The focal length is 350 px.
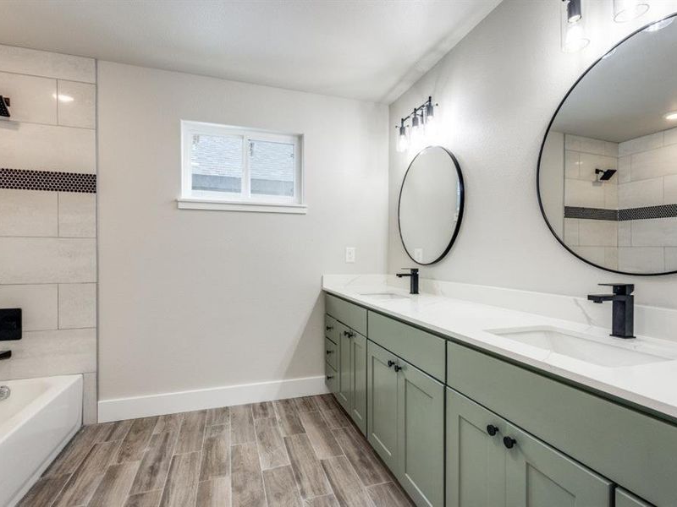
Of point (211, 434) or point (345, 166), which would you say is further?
point (345, 166)

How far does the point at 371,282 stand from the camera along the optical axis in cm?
289

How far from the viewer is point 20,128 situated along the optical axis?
7.25 ft

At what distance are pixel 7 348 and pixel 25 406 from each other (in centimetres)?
38

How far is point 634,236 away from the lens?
3.73 ft

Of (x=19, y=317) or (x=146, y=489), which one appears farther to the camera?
(x=19, y=317)

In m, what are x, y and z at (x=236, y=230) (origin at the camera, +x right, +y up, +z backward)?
(-0.76, 0.17, -2.59)

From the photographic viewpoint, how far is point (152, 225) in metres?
2.44

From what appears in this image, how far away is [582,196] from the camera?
1.31 meters

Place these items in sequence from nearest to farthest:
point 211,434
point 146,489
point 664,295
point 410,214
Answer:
1. point 664,295
2. point 146,489
3. point 211,434
4. point 410,214

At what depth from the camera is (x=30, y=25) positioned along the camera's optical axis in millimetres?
1988

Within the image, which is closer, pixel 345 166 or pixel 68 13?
pixel 68 13

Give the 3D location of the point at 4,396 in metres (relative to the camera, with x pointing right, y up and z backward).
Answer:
(-1.98, -0.85, -2.12)

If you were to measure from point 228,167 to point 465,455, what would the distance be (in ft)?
7.85

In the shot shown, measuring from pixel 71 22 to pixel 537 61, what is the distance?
244 centimetres

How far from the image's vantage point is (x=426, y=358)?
4.44ft

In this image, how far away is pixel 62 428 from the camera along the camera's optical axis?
79.8 inches

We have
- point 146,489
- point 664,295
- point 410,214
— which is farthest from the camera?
point 410,214

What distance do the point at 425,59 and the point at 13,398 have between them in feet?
10.8

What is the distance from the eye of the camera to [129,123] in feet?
7.86

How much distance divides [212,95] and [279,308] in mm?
1644

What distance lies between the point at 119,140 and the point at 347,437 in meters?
2.44

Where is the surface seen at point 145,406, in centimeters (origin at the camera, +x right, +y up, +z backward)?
(-132, -106, -242)
